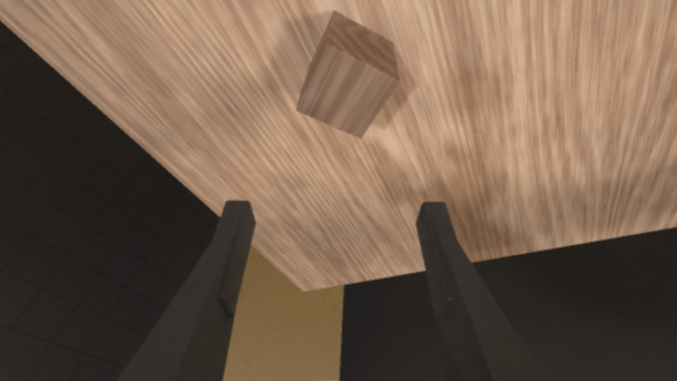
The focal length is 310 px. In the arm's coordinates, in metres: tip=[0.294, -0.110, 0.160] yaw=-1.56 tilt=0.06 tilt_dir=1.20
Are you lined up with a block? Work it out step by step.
Block: pixel (349, 76)
Where the gripper would land: (346, 88)
Offset right in the picture ≈ 0.001 m
Offset up in the picture ≈ 0.007 m
Picture right, in the arm's axes = (cos(yaw), sin(yaw)) = (cos(-1.56), sin(-1.56)) = (0.011, -1.000)
Picture up, in the arm's axes = (-sin(yaw), cos(yaw)) = (1.000, 0.011)
Move = offset right * picture right + offset up * picture up = 0.001 * (0.011, -1.000) + 0.007 * (1.000, 0.011) = (0.007, -0.001) m
Target = tip + move = (0.294, -0.110) + (0.007, -0.001) = (0.301, -0.111) m
Length of the move = sqrt(0.007^2 + (-0.001)^2) = 0.007 m
Lined up (within 0.02 m)? 0.007 < 0.02, so yes
